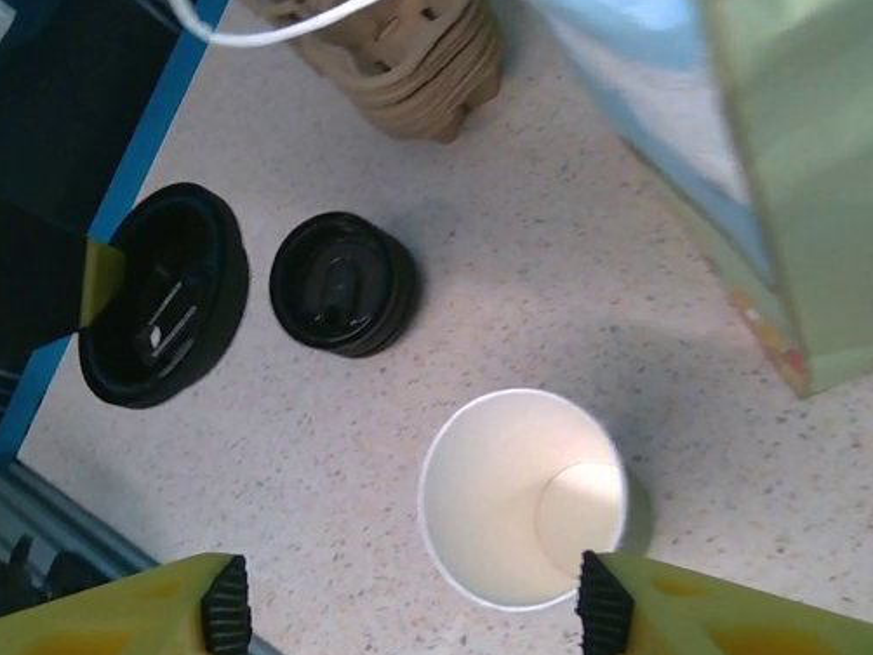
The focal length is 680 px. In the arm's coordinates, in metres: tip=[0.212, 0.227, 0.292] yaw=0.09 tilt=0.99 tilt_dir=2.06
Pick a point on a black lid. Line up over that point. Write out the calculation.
Black lid: pixel (166, 296)
Spot straight below the gripper: (724, 620)
Offset right in the image ≈ -0.170 m
Offset up in the image ≈ 0.128 m
Image right, in the arm's axes = (cos(yaw), sin(yaw)) = (cos(0.09), sin(0.09)) = (0.996, 0.090)
Image up, in the arm's axes = (-sin(yaw), cos(yaw)) = (-0.090, 0.996)
Move = offset right × image right + offset up × image up = -0.170 × (0.996, 0.090) + 0.128 × (-0.090, 0.996) = (-0.181, 0.112) m
Goal = tip + move = (0.212, 0.227) + (-0.181, 0.112) = (0.031, 0.339) m
Distance to move = √((-0.181)² + 0.112²) = 0.213 m
Lined up before moving (within 0.02 m)? 0.213 ≥ 0.02, so no
